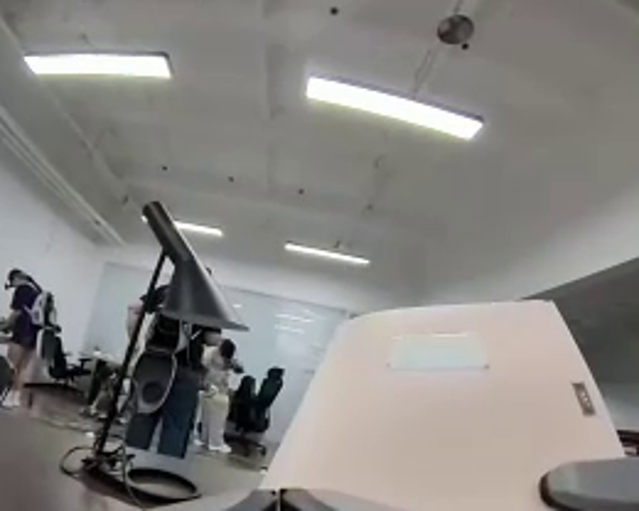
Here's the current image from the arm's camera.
Input: how far past the point at (x=448, y=413) is the point at (x=419, y=205), depth-wise
[cm] No need to be exact. Say it as you would aloud.
Output: four hundred ninety-six centimetres
Input: What depth does the camera see the point at (x=527, y=87) at in cm? No need to be exact. Say it as you would aloud.
Output: three hundred centimetres
Input: Kindly provide the distance between the point at (x=121, y=57) and the point at (x=448, y=413). [cm] No need to be exact. Say it as you would aloud.
Output: two hundred ninety-four centimetres
Input: Estimate depth: the point at (x=517, y=283). [cm] No need to be exact. Say it as you would aloud.
Output: three hundred sixty-nine centimetres
Input: Please report the distance between the lens and the point at (x=559, y=229). [cm] No need to be exact. Say it as you would aloud.
Output: three hundred twenty-two centimetres
Input: How much distance separates the camera from the point at (x=30, y=401) in cm? No need to be exact. Say it as you would aloud.
Output: three hundred fifty-seven centimetres
Input: In the actual world, the point at (x=419, y=205) is how far from the point at (x=559, y=229) in cm? No need to be exact. Say it as you would aloud.
Output: two hundred twenty-four centimetres
Input: Depth estimate for the point at (x=121, y=57), please. [cm] No need to be exact. Say it as you would aloud.
Output: two hundred twenty-nine centimetres
